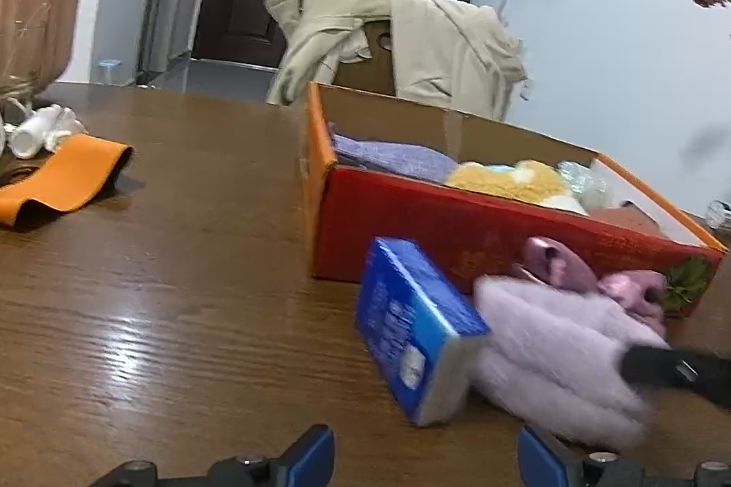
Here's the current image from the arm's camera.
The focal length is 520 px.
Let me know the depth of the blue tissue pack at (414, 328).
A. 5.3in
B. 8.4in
B
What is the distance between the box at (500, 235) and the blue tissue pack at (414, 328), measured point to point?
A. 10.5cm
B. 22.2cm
A
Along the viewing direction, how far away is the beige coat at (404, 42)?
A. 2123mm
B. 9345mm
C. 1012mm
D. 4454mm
C
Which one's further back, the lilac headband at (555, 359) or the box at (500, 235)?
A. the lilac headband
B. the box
B
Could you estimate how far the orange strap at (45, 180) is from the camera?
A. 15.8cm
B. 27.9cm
B
